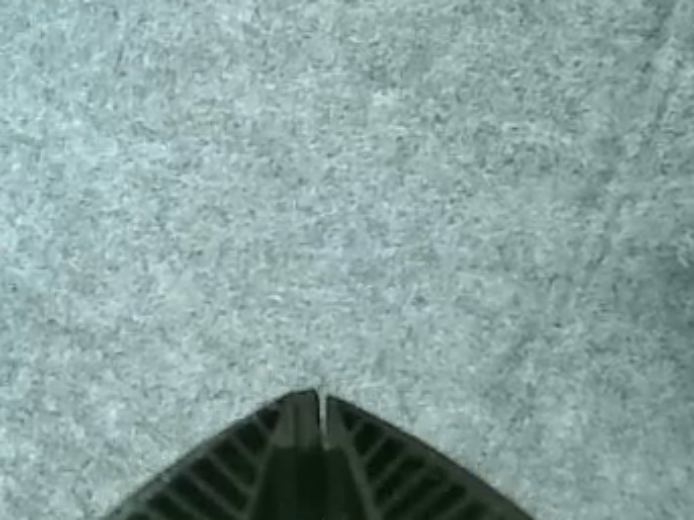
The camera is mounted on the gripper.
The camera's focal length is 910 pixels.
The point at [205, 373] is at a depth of 25.5cm.
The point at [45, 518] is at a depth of 26.8cm.
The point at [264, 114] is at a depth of 25.4cm.
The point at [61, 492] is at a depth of 26.7cm.
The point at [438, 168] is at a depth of 23.8cm.
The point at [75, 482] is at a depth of 26.5cm.
